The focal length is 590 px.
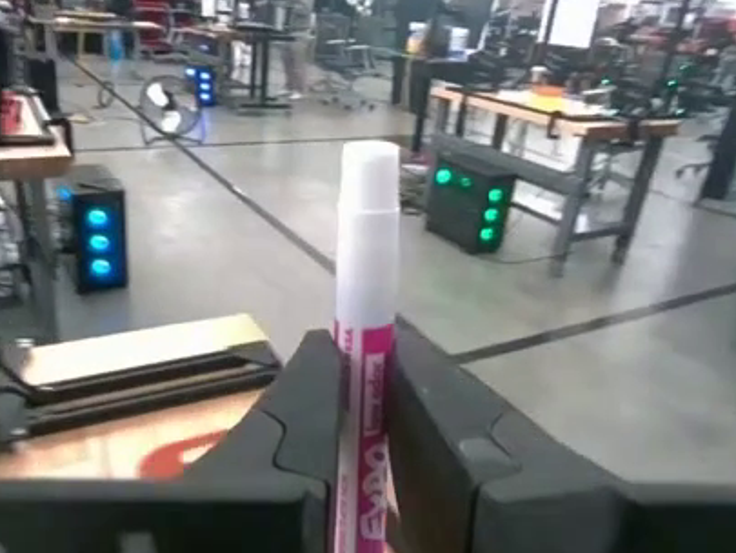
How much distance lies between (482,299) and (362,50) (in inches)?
146.52

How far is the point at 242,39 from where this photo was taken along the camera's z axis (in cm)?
549.1

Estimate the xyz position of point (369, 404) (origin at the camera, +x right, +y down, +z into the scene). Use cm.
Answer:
(0.0, 2.1, 9.9)

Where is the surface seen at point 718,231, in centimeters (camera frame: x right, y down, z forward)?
(240.2, -31.0, 439.3)

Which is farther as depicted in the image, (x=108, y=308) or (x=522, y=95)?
(x=522, y=95)

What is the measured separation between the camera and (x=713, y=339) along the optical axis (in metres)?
2.890

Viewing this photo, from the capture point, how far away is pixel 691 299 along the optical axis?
10.767 feet

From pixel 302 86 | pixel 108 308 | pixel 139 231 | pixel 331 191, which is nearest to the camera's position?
pixel 108 308

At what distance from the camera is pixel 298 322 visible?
2.478m

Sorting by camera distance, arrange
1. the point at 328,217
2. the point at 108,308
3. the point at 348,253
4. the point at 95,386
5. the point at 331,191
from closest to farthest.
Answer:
the point at 348,253, the point at 95,386, the point at 108,308, the point at 328,217, the point at 331,191

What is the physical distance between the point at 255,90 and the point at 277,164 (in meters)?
1.469

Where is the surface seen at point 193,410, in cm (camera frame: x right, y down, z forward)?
(-21.2, 16.2, 70.0)

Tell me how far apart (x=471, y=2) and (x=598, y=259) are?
1785 millimetres

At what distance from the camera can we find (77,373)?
70.8cm

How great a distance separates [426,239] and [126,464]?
310.1 centimetres

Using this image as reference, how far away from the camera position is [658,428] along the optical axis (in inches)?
86.29

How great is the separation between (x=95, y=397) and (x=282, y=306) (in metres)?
1.915

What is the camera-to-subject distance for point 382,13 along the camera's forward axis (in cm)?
567.7

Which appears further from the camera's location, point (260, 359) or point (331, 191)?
point (331, 191)

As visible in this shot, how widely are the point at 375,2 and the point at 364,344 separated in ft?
20.192

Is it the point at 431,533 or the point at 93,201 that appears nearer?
the point at 431,533

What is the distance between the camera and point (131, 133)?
4990 mm

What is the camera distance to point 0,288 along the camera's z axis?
84.63 inches
